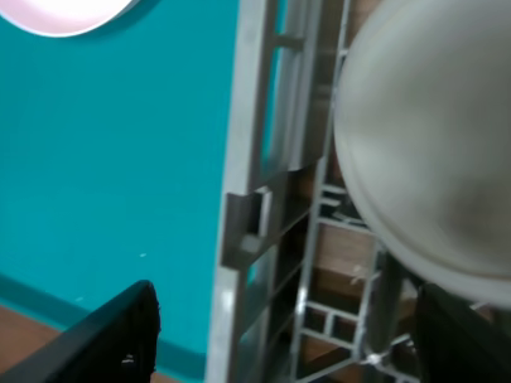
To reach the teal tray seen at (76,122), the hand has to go left.
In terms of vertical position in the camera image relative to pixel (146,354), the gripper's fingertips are further up.
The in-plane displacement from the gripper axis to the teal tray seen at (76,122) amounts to 15.3 centimetres to the left and 3.1 centimetres down.
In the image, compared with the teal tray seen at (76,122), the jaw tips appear lower.
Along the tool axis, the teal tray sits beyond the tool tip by 20.7 centimetres.
